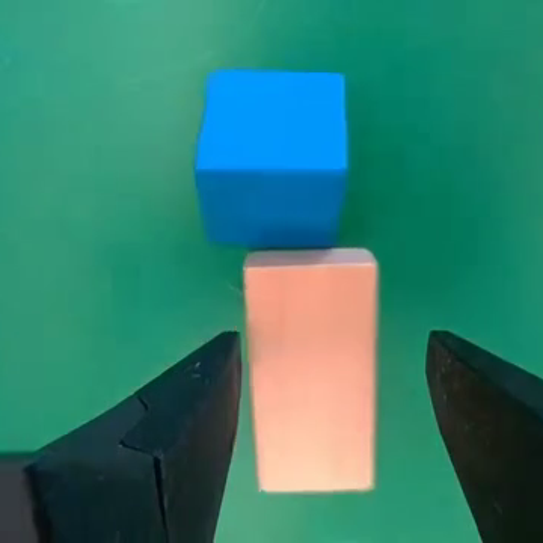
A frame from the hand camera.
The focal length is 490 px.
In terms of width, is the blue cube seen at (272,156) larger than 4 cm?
No.
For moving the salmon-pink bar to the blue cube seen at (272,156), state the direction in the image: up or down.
Up.
